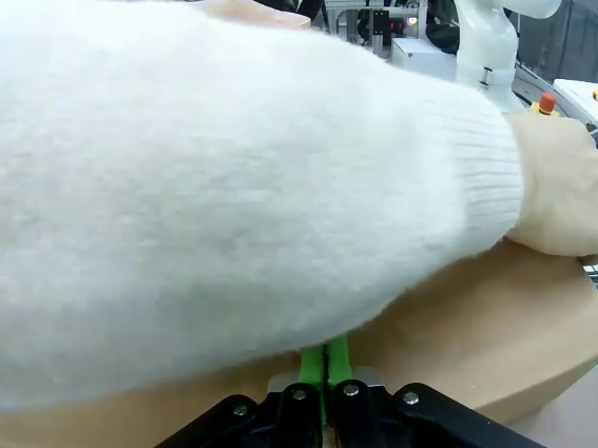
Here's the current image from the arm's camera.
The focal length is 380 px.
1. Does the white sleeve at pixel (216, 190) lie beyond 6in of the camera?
no
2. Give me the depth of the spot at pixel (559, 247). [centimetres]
It's about 16.8cm away.
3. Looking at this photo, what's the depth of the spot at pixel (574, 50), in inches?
95.7in.
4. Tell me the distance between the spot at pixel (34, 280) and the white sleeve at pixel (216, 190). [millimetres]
Estimated: 40mm.
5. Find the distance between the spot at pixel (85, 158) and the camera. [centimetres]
It's about 6.3cm away.
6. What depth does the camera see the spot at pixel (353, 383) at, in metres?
Around 0.101m.
